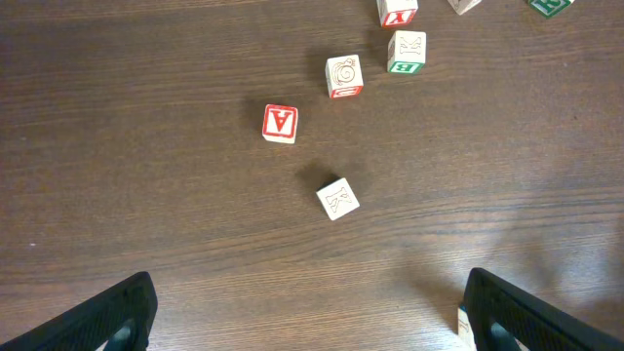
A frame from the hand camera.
How much reach is still needed along the approach axis to get level with the red-faced cube @ <280, 116>? A rough figure will do. Spell it out.
Twenty-two centimetres
How far do the fingertips need to slide left or right to match up with the red-faced cube @ <280, 116>? A rough figure will do. Spell it out.
Three centimetres to the left
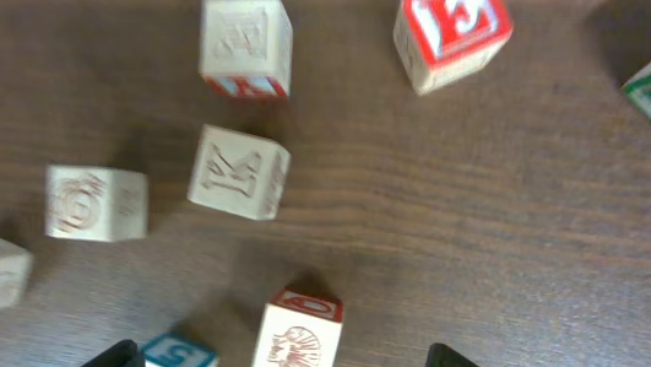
How much reach is still needed along the approach axis to get level with the Q-topped wooden cube @ <248, 28>? A rough figure will do. Spell it out.
Ten centimetres
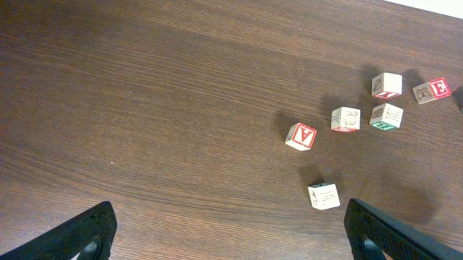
How much reach is still needed along the approach axis to get level with the red-faced cube @ <432, 90>? A rough figure will do. Spell it out.
Twenty-nine centimetres
